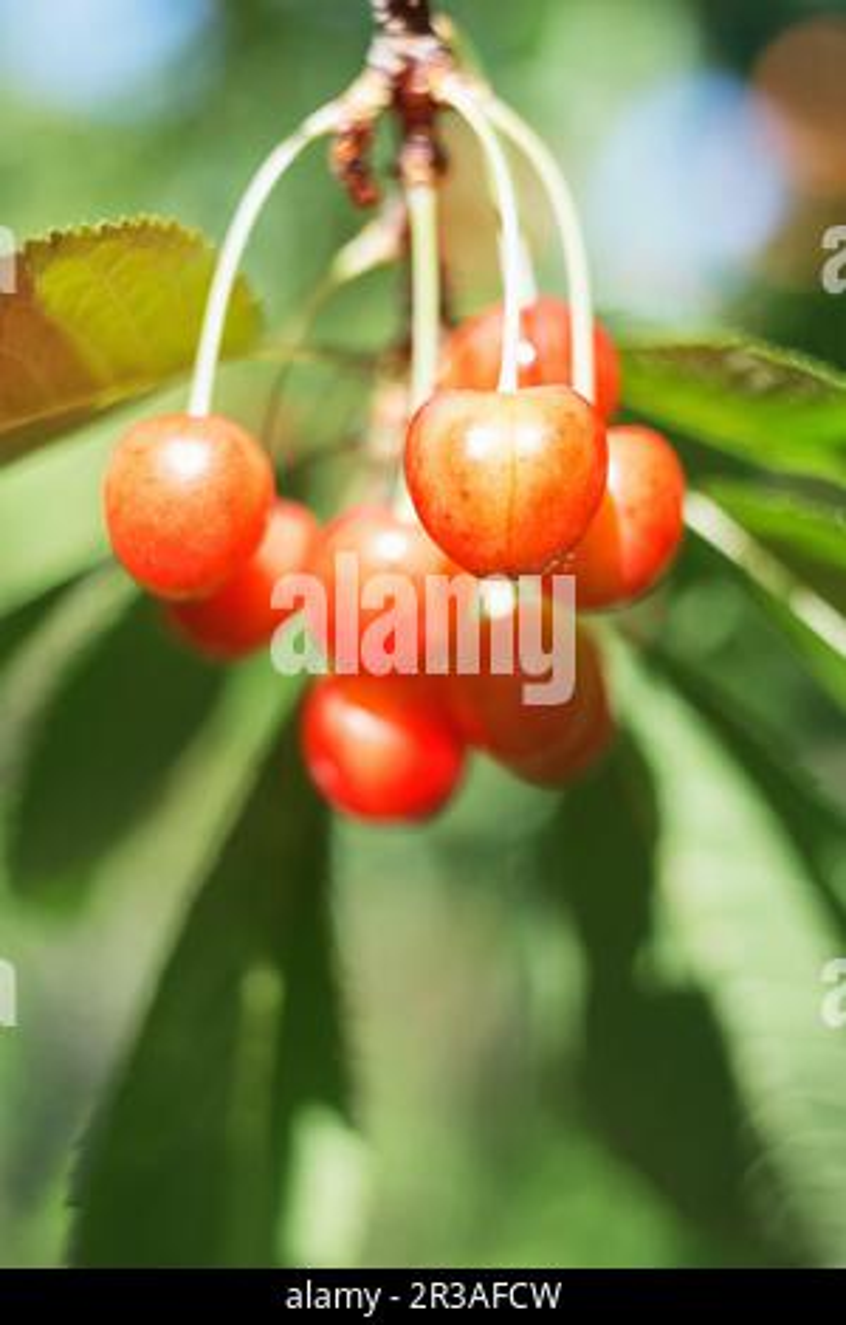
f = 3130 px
Guess how far the cluster of cherries at <466, 520> is from the lens. [mm]
Answer: 317 mm
How long is the cherry stem at <421, 311> physically in mm?
Answer: 38 mm
In the real world, how wide is the cluster of cherries at <466, 520> in mm?
Answer: 59 mm
How long is the orange cherry at <633, 522> in mm?
Answer: 20 mm
